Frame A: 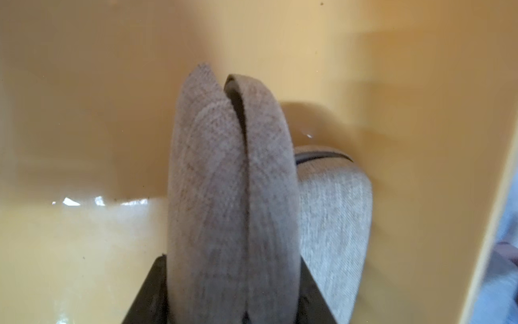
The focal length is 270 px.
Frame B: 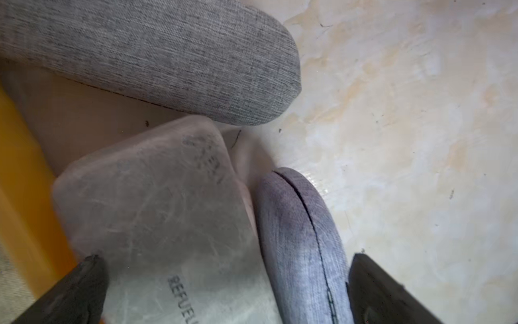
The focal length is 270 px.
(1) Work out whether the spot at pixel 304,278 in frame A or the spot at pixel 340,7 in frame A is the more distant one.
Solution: spot at pixel 340,7 in frame A
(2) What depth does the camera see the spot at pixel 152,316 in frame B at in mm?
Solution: 108
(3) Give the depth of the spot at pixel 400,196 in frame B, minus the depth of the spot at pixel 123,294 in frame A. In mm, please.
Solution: 87
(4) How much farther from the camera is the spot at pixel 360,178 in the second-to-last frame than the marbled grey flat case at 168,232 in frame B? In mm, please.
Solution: 28
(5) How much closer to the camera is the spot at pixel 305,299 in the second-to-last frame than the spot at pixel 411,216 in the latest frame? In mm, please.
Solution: 154
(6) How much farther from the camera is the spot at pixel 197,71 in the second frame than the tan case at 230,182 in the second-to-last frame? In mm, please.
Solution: 53
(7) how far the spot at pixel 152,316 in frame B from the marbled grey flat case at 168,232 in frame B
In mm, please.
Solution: 32
